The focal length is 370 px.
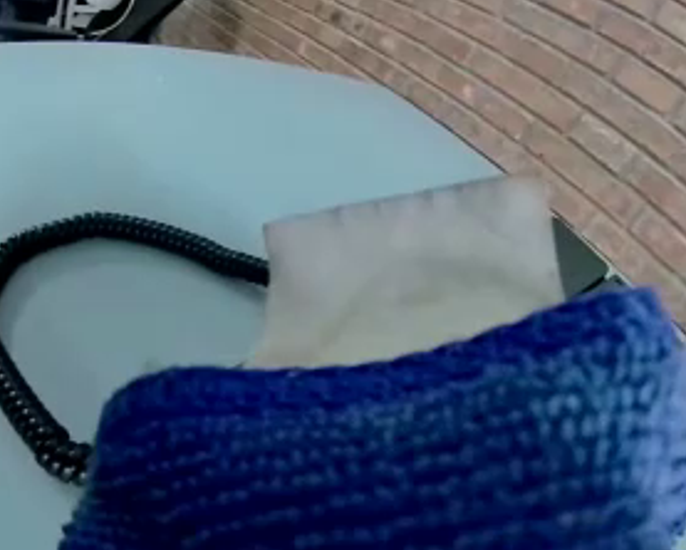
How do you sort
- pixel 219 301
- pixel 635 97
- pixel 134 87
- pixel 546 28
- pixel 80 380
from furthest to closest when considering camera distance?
pixel 546 28
pixel 635 97
pixel 134 87
pixel 219 301
pixel 80 380

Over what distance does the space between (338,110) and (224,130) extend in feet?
0.77

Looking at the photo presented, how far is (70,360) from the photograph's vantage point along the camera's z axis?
0.483 ft

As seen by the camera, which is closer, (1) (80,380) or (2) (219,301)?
(1) (80,380)

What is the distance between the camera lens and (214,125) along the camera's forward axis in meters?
0.36

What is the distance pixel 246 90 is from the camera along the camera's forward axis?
1.550 feet

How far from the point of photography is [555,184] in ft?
1.91

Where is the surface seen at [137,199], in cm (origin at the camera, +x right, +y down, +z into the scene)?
(-13.7, -5.1, 24.2)

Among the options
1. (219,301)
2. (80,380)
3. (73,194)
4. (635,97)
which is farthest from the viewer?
(635,97)

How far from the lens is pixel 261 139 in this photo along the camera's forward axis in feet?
1.22

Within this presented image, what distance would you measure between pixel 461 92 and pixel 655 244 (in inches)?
18.20

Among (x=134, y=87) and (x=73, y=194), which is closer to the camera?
(x=73, y=194)

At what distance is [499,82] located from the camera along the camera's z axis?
628 mm

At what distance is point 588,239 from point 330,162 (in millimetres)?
463

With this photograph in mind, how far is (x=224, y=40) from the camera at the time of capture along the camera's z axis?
132.4 centimetres

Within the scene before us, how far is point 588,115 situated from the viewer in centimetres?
51.9

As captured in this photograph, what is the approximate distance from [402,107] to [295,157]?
0.45 m

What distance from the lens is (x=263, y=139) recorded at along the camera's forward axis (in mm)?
373

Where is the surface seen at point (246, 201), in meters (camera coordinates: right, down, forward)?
(-0.072, -0.054, 0.282)

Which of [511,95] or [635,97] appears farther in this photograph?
[511,95]

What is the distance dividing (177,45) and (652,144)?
198.0 centimetres

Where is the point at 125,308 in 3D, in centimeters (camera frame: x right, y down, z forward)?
(-10.7, 1.5, 17.6)

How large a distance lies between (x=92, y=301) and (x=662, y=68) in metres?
0.73
